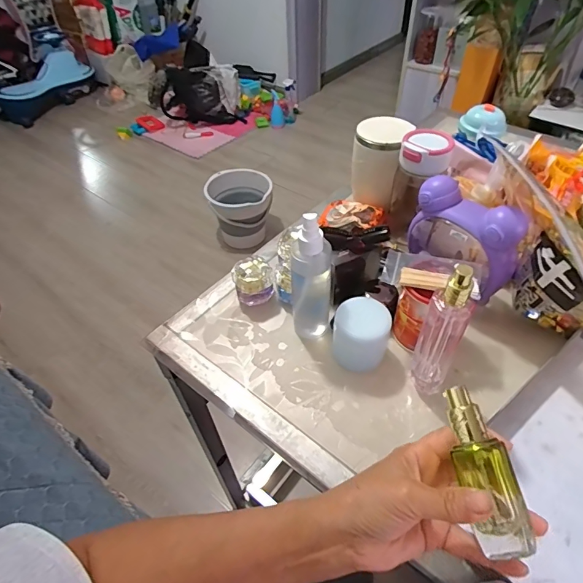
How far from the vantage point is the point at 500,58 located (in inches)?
60.89

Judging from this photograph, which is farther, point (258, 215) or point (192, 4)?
point (192, 4)

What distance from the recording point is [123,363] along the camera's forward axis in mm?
1267

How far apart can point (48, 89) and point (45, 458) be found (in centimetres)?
203.6

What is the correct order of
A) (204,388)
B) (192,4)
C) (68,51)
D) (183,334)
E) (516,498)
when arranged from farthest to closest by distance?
1. (192,4)
2. (68,51)
3. (183,334)
4. (204,388)
5. (516,498)

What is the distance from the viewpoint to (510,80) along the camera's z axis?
162.2 cm

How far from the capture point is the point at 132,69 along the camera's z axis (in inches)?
91.09

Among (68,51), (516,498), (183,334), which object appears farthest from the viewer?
(68,51)

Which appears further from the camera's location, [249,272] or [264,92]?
[264,92]

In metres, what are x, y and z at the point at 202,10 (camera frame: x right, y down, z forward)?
(-0.521, -1.643, 2.396)

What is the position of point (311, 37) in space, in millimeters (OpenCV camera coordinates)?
(112, -1426, 2306)

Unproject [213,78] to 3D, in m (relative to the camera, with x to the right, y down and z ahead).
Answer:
(-0.392, -1.068, 2.055)

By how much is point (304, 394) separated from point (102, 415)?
899 mm

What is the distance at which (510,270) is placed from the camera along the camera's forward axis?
0.481 meters

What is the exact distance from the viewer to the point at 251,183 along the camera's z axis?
156.3 centimetres

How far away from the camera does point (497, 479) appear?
0.872 ft

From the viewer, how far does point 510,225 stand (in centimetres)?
44.4

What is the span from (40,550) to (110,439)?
35.12 inches

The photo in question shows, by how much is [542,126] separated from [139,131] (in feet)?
6.355

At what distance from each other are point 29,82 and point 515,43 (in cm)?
207.4

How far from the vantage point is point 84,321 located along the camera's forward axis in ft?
4.982

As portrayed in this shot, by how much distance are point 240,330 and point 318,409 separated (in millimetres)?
148

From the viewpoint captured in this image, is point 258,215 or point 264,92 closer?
point 258,215
